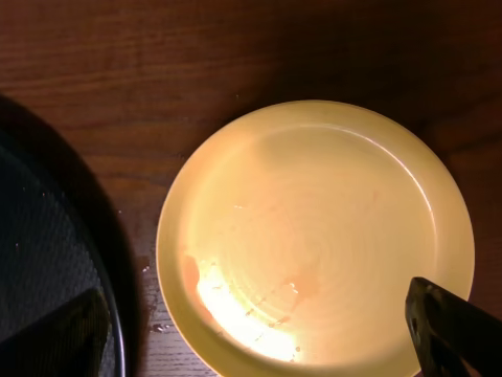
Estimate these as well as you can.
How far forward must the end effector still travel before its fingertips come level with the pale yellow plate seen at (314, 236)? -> 120 millimeters
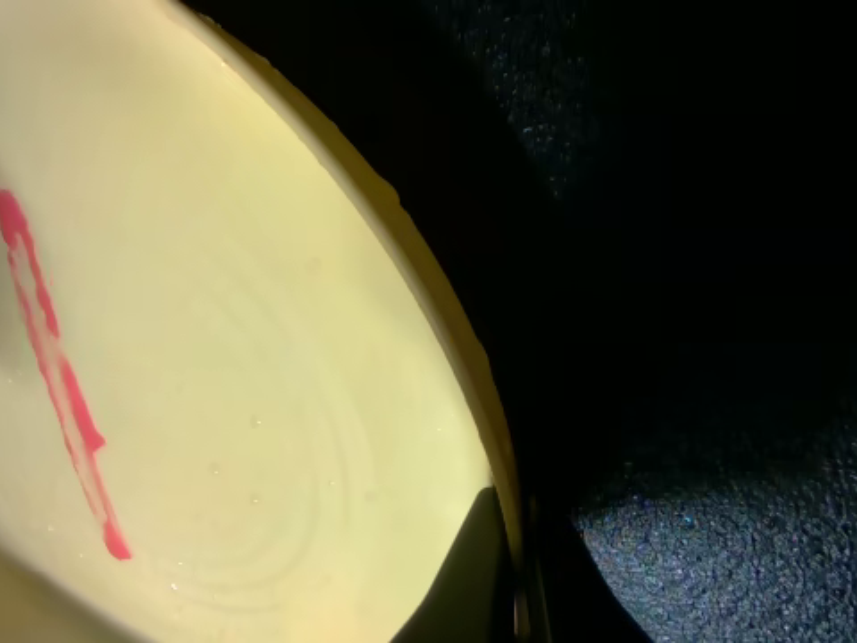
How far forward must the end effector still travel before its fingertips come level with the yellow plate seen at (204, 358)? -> 39 millimeters
